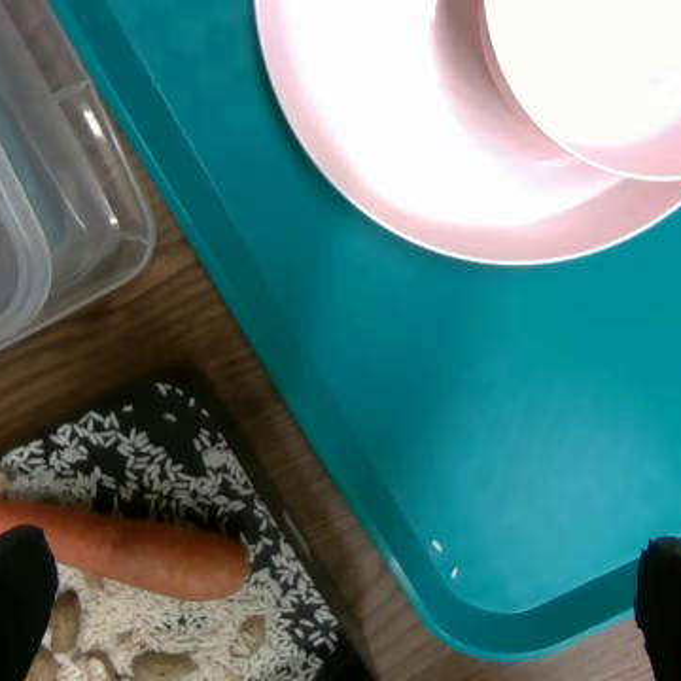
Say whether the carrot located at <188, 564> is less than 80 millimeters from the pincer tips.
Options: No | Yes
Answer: No
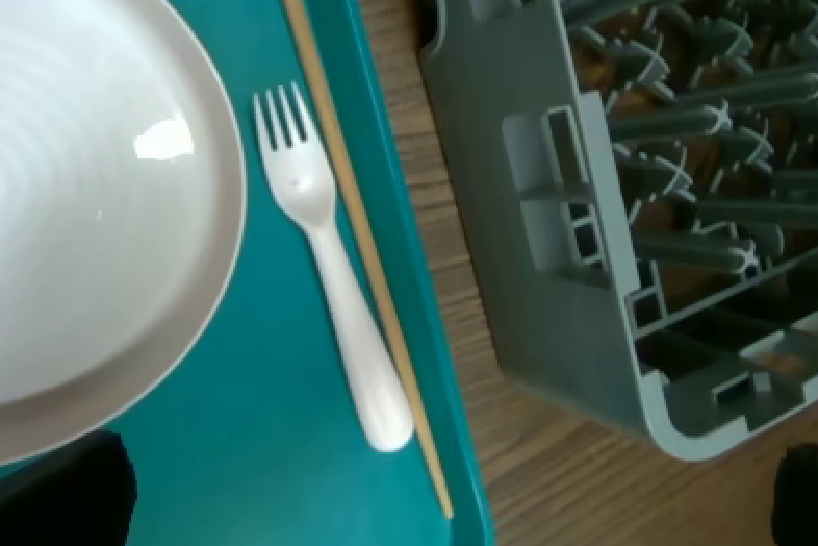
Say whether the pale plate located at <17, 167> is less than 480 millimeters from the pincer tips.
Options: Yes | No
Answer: Yes
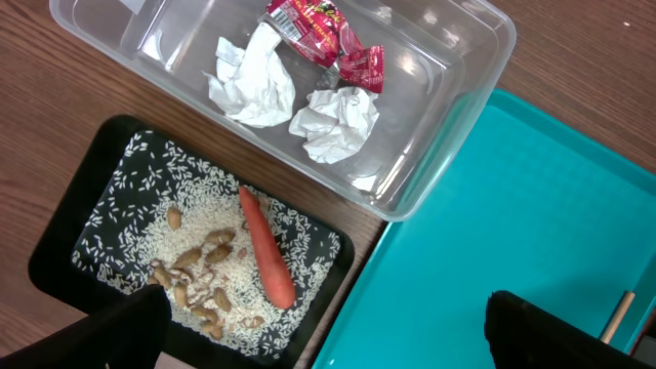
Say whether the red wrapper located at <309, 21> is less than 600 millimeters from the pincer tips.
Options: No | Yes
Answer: Yes
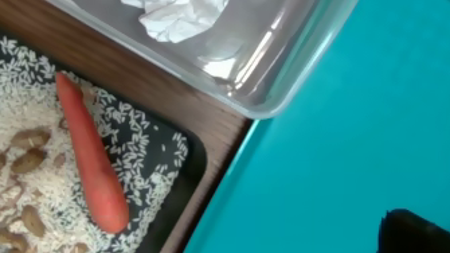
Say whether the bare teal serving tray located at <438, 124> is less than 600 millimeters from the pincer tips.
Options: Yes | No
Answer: Yes
